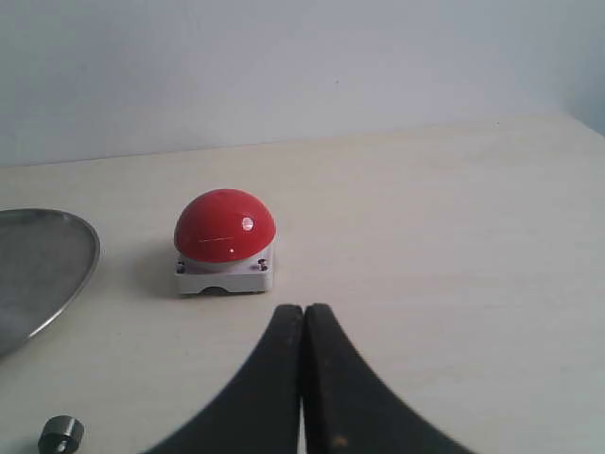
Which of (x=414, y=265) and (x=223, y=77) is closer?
(x=414, y=265)

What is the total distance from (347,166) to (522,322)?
305 millimetres

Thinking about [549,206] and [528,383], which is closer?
[528,383]

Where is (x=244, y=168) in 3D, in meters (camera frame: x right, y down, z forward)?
(-0.076, -0.056, 0.628)

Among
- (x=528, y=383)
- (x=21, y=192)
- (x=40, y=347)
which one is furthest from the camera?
(x=21, y=192)

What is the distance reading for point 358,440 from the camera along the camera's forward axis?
0.207 feet

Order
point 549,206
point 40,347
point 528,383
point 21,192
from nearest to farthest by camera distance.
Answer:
point 528,383 → point 40,347 → point 549,206 → point 21,192

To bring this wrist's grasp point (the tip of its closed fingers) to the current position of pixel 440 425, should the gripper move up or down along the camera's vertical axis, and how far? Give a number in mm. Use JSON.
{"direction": "down", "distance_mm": 103}

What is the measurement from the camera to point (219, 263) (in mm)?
402

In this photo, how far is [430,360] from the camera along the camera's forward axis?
340 millimetres

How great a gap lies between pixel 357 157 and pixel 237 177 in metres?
0.16

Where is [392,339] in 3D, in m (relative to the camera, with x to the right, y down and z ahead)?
(0.071, 0.099, 0.359)

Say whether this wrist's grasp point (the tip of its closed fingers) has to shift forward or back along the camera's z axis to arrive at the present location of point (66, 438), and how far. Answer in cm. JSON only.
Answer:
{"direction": "forward", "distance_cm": 16.8}

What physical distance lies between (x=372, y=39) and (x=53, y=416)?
538mm

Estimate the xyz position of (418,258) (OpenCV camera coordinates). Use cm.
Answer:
(11.0, 4.6, 43.8)

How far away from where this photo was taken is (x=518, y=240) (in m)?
0.45

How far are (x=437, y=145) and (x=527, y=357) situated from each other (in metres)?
0.36

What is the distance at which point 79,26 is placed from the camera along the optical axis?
58.6cm

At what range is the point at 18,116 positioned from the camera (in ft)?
2.12

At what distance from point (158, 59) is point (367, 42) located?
0.28 m

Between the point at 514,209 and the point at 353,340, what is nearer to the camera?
the point at 353,340

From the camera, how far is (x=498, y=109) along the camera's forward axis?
2.247 feet

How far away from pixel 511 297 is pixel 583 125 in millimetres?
394

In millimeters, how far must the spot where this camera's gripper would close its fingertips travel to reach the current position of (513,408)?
247

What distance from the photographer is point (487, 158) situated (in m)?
0.59

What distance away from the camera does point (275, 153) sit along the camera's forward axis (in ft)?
2.16

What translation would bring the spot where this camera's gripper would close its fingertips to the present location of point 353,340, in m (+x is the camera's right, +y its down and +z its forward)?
(0.039, 0.067, 0.241)
